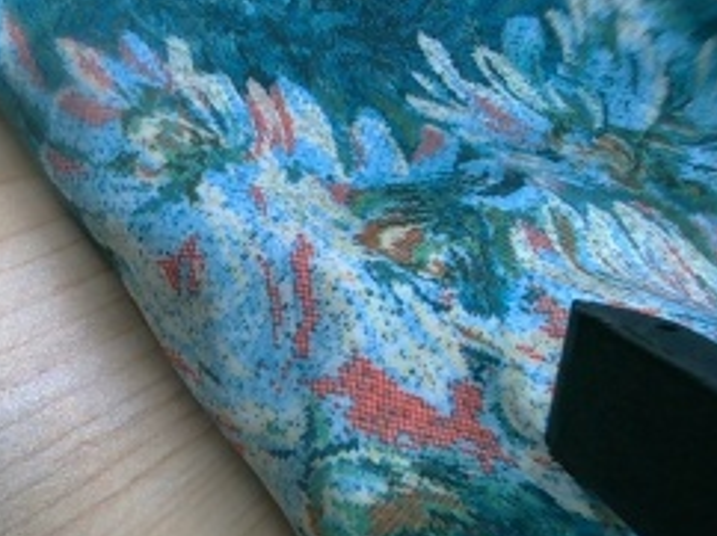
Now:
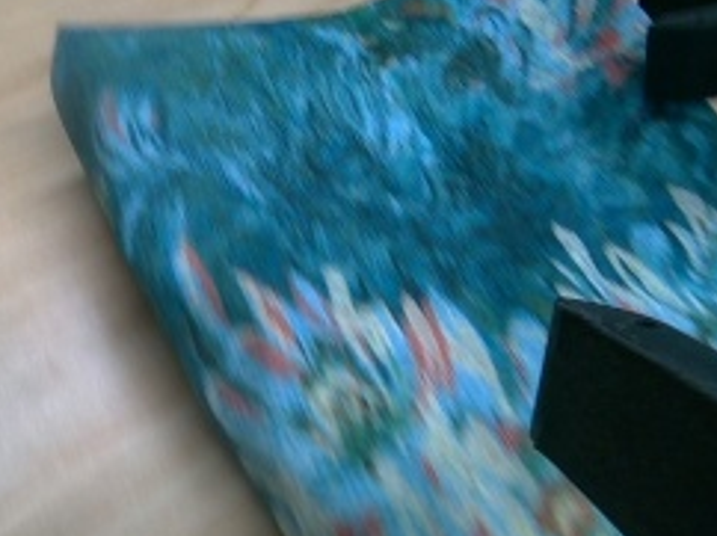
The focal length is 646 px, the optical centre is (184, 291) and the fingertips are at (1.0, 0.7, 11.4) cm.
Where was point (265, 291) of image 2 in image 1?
[86, 49]
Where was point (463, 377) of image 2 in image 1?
[302, 142]
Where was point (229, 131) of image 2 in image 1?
out of view
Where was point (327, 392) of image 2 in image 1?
[150, 121]
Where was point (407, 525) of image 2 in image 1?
[226, 244]
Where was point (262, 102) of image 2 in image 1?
out of view
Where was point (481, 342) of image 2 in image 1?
[324, 118]
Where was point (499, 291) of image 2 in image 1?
[351, 83]
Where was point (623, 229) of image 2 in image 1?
[496, 24]
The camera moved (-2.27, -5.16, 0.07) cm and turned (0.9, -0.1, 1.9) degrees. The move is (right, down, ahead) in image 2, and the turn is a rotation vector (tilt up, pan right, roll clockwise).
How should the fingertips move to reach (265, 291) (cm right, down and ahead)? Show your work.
Same point in image 1: (86, 49)
Lens distortion: small
Without the rotation = (86, 49) rotated by (-0.9, 0.1, -1.9) degrees = (80, 64)
Parallax in y = 64 - 291 = -227 px
Pixels from centre = 64 - 291 = -227 px
Depth = (focal length · move down - pixels from centre · move ahead) / parallax = (646 · (-5.16) - (-227) · 0.07) / (-227) = (-3333.36 - (-15.89)) / (-227) = -3317.47 / (-227) = 14.6 cm
Right of the camera = (x - centre x) · depth / focal length = (265 - 184) · 14.6 / 646 = 1.8 cm
Down from the camera = (y - centre y) · depth / focal length = (291 - 291) · 14.6 / 646 = 0.0 cm
Offset = (right, down, depth) - fingertips = (1.8, 0.0, 14.6) - (1.0, 0.7, 11.4) = (0.8, -0.7, 3.2) cm
If I closed now, would that point be between the fingertips? no
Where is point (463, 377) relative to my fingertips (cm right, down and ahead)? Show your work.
Same point in image 1: (302, 142)
Lens distortion: small
Without the rotation = (302, 142) rotated by (-0.9, 0.1, -1.9) degrees = (298, 149)
Parallax in y = 149 - 377 = -228 px
Pixels from centre = 149 - 291 = -142 px
Depth = (focal length · move down - pixels from centre · move ahead) / parallax = (646 · (-5.16) - (-142) · 0.07) / (-228) = (-3333.36 - (-9.94)) / (-228) = -3323.42 / (-228) = 14.6 cm
Right of the camera = (x - centre x) · depth / focal length = (463 - 184) · 14.6 / 646 = 6.3 cm
Down from the camera = (y - centre y) · depth / focal length = (377 - 291) · 14.6 / 646 = 1.9 cm
Offset = (right, down, depth) - fingertips = (6.3, 1.9, 14.6) - (1.0, 0.7, 11.4) = (5.3, 1.2, 3.2) cm
If I closed now, would that point be between the fingertips? no
